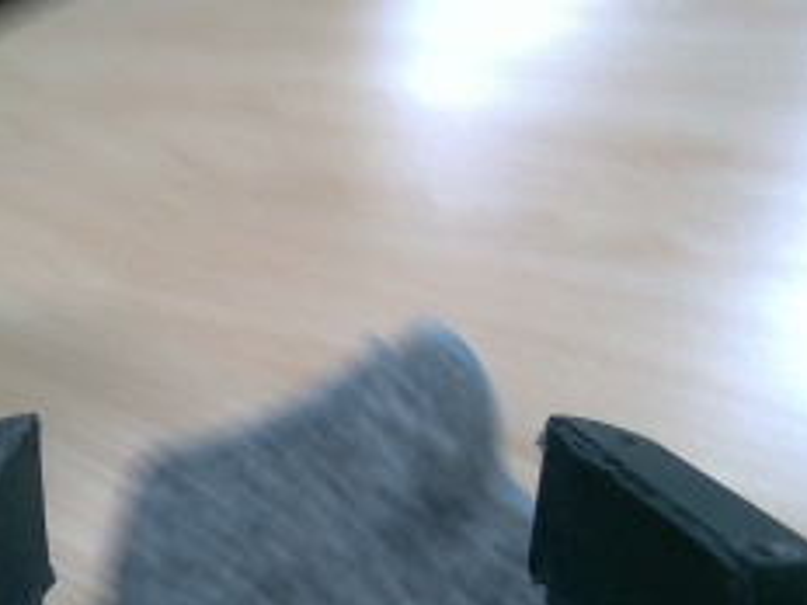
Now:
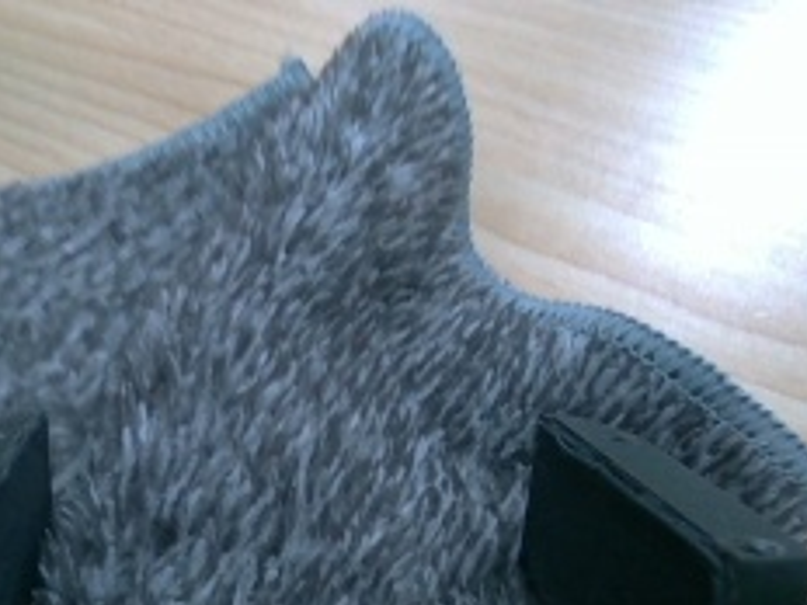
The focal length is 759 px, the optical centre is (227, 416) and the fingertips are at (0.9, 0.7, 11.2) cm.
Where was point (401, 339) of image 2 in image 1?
[457, 556]
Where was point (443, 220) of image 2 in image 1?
[481, 474]
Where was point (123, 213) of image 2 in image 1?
[256, 471]
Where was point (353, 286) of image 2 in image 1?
[414, 522]
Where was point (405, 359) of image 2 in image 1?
[459, 569]
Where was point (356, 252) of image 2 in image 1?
[414, 496]
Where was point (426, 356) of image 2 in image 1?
[476, 566]
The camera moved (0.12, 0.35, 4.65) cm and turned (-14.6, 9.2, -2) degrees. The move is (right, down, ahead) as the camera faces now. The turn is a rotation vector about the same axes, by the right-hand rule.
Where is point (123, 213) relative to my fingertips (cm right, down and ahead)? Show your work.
Same point in image 1: (256, 471)
Lens distortion: small
With the camera's turn undone = (256, 471) rotated by (14.6, -9.2, 2) degrees = (134, 274)
Shift in y = 274 − 213 = 61 px
Pixels from centre = 274 − 416 = -142 px
Depth = (focal length × move down − pixels from centre × move ahead) / shift = (759 × 0.35 − (-142) × 4.65) / 61 = (265.65 − (-660.3)) / 61 = 925.95 / 61 = 15.2 cm
Right of the camera = (x − centre x) × depth / focal length = (123 − 227) × 15.2 / 759 = -2.1 cm
Down from the camera = (y − centre y) × depth / focal length = (213 − 416) × 15.2 / 759 = -4.1 cm
From the fingertips = (right, down, depth) − fingertips = (-2.1, -4.1, 15.2) − (0.9, 0.7, 11.2) = (-3.0, -4.8, 4.0) cm
Between the fingers? no
